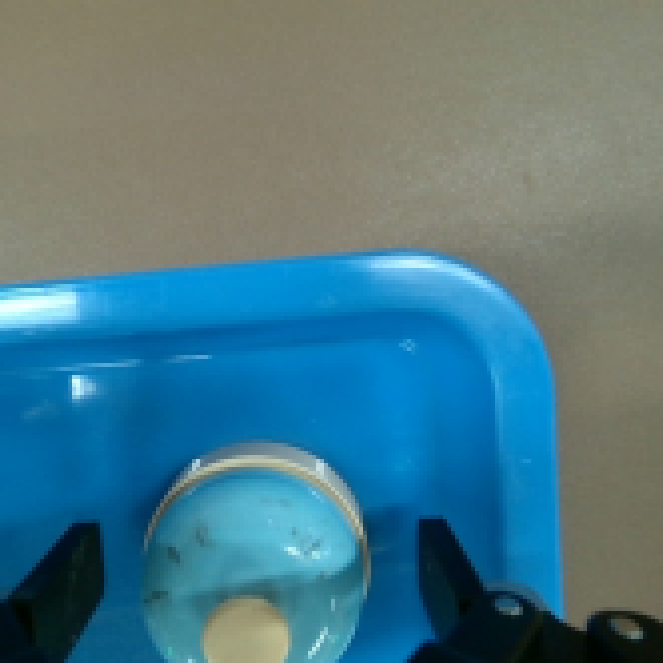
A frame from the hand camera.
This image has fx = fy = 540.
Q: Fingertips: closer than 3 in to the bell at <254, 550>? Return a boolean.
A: true
